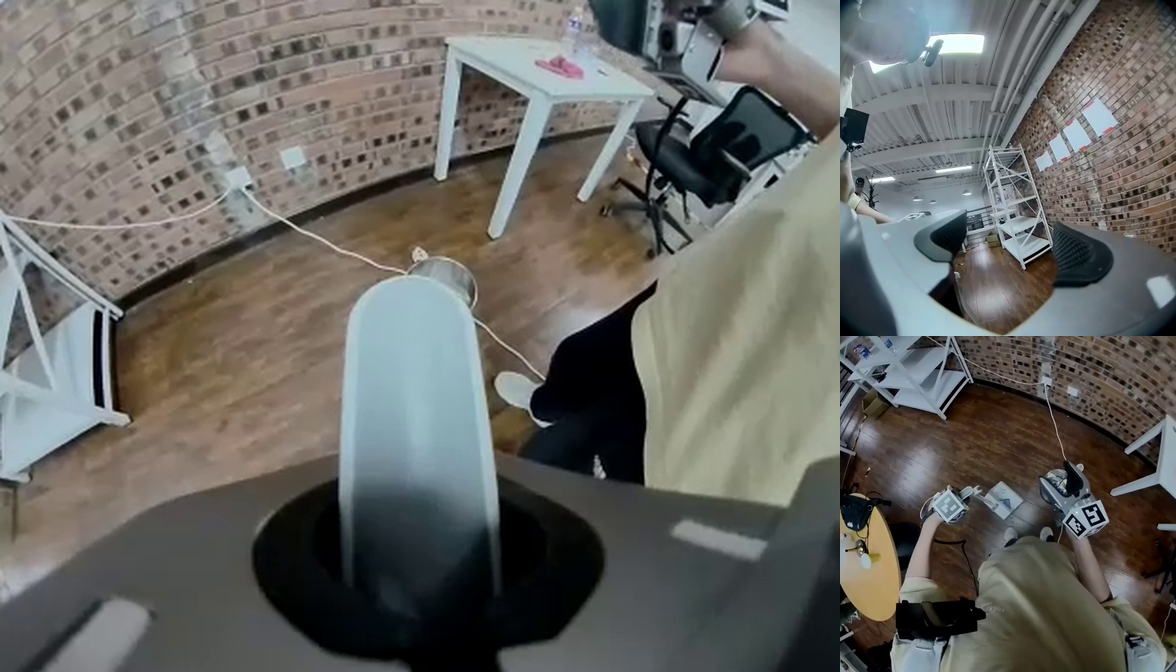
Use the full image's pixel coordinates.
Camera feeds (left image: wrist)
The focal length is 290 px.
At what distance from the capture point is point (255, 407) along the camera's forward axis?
3.232 ft

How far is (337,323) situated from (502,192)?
0.888m

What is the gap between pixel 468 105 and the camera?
1.174 metres

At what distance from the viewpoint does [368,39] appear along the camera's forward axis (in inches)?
28.02

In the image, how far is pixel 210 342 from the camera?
106.3 centimetres

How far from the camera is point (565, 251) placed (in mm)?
1342

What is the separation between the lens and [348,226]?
1.328 meters

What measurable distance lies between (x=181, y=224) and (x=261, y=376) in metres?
0.742

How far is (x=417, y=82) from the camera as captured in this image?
37.76 inches

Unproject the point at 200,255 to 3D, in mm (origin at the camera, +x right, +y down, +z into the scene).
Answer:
(-1035, -358, 1124)

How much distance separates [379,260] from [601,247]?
119.1 cm

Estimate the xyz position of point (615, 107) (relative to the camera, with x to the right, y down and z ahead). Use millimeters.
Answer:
(1624, -1839, 1656)

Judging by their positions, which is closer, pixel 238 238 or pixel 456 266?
pixel 456 266

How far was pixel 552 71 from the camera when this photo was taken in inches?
27.84

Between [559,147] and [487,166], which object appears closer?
[487,166]

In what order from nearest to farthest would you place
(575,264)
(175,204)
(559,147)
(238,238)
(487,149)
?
(175,204) < (238,238) < (575,264) < (487,149) < (559,147)

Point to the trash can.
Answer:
[445, 278]

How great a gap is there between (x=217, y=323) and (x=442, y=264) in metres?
0.984
